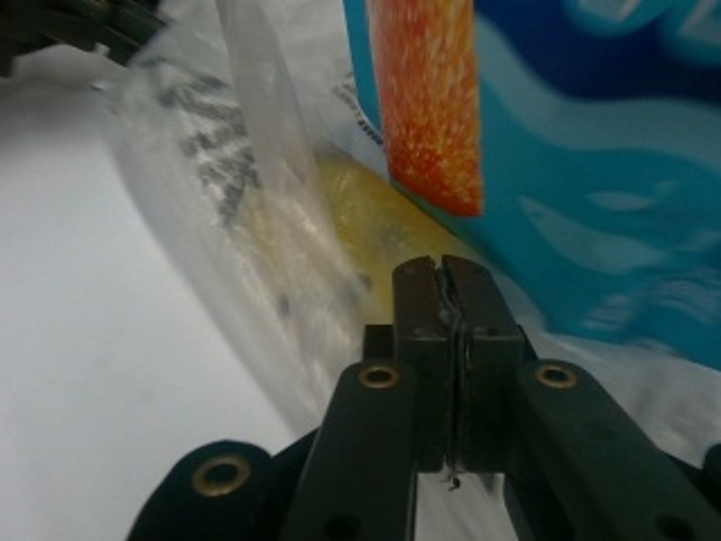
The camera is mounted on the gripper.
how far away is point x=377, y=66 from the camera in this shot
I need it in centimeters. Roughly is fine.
13

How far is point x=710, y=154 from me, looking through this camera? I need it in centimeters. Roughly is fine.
7

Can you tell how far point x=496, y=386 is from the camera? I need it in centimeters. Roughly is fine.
8

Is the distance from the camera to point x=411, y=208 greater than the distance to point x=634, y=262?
Yep

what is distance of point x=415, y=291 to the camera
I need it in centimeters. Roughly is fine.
9

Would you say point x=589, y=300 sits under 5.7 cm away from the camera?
Nope

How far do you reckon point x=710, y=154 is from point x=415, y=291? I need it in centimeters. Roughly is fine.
5

